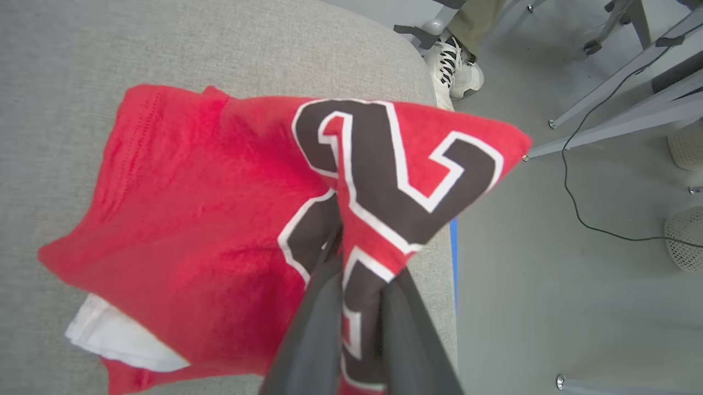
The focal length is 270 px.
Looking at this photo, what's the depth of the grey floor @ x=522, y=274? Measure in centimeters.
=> 91.0
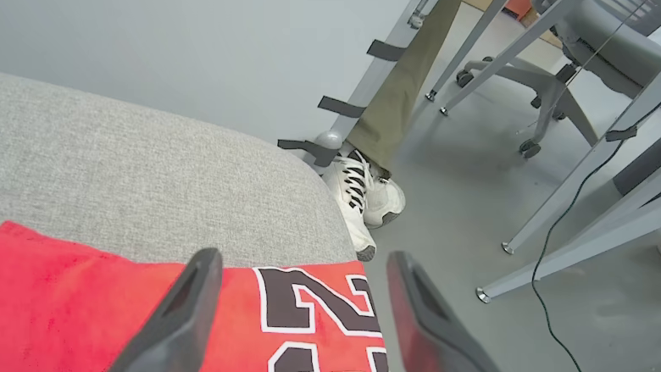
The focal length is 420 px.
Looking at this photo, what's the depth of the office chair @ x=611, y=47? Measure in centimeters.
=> 127.3
